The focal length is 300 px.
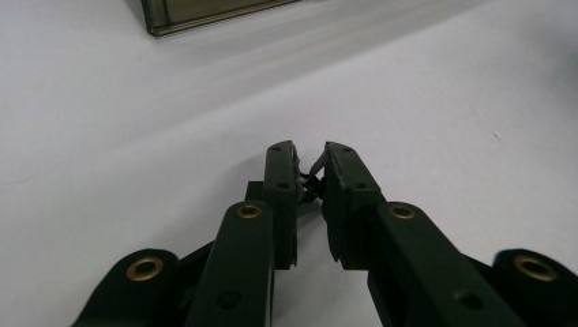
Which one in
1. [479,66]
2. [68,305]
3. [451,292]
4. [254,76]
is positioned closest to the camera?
[451,292]

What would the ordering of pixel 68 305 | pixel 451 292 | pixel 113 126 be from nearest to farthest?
1. pixel 451 292
2. pixel 68 305
3. pixel 113 126

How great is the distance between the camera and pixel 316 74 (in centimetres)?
14.2

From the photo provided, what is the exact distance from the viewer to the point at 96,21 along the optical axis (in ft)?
0.412

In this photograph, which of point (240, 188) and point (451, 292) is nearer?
point (451, 292)

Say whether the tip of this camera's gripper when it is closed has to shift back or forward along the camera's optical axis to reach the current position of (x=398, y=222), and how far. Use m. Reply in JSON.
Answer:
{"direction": "back", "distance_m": 0.047}

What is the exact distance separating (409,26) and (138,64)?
0.503 feet

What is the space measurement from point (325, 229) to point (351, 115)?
58 mm

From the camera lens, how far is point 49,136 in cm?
9.9

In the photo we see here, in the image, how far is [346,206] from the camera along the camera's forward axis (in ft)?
0.247

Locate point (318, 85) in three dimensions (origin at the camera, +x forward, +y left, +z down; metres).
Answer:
(0.139, -0.014, -0.037)

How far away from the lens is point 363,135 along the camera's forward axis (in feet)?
0.432

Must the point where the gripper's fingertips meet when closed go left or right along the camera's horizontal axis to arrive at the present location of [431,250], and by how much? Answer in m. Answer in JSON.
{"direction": "right", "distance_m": 0.017}

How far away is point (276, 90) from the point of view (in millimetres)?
131

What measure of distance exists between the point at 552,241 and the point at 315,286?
0.114m

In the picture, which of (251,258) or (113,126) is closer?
(251,258)

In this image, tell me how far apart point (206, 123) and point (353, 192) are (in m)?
0.068

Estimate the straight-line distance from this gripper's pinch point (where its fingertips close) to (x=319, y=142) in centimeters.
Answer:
1.9

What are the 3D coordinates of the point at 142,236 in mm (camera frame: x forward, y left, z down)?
(92, 46, 23)

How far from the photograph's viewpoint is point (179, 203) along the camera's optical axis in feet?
0.326

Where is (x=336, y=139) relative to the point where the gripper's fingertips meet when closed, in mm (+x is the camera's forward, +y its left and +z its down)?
(15, -10, -17)

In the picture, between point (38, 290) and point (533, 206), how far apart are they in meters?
0.192

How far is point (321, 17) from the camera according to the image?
0.533ft

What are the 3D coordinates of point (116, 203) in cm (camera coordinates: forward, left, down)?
(9.5, 5.5, 1.3)

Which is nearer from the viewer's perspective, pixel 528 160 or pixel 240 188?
pixel 240 188

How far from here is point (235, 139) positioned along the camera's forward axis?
115mm

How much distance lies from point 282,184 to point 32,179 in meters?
0.081
